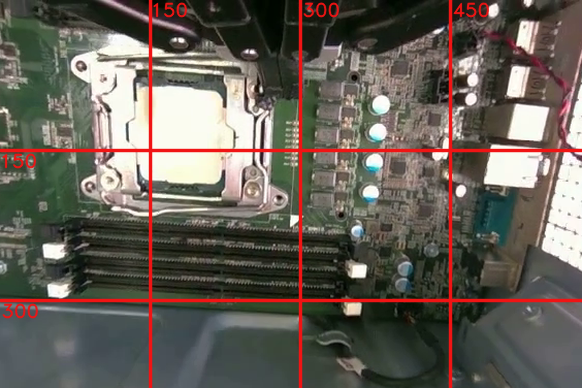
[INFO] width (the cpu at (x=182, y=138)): 49 mm
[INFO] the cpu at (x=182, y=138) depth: 192 mm
